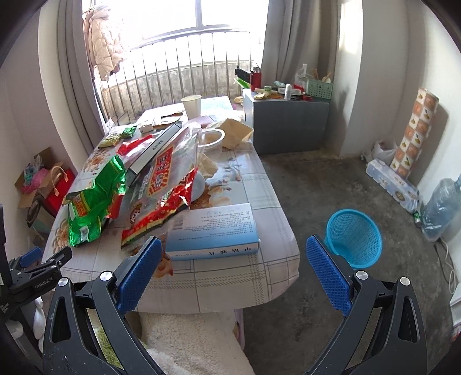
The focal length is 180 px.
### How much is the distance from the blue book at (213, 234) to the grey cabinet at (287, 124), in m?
My estimate is 1.047 m.

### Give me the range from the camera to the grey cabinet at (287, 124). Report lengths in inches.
The depth is 41.9 in.

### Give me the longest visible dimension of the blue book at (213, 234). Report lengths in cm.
around 11.8 cm

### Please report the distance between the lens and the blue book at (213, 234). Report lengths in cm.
The camera is 21.6 cm from the blue book at (213, 234).

